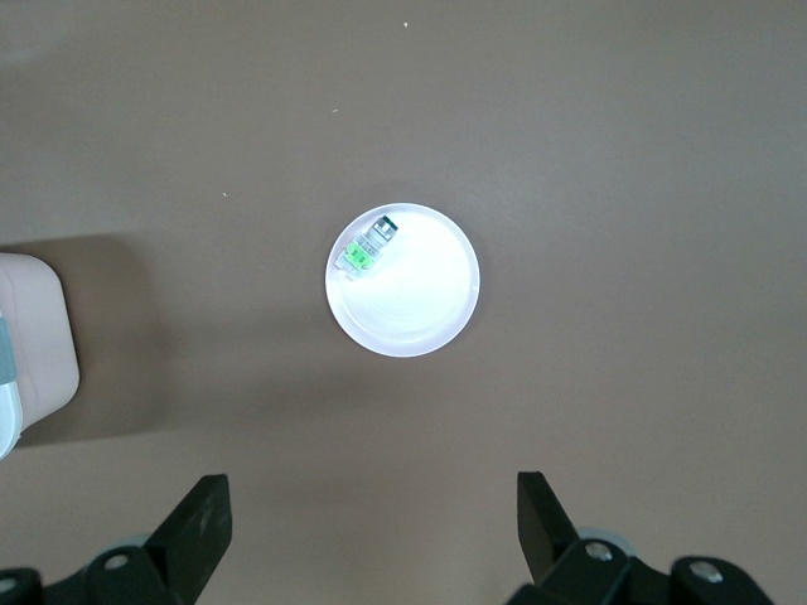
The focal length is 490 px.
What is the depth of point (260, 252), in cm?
59.7
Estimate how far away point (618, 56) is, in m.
0.57
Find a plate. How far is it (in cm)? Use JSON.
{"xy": [412, 301], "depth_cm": 60.1}
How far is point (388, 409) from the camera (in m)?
0.62
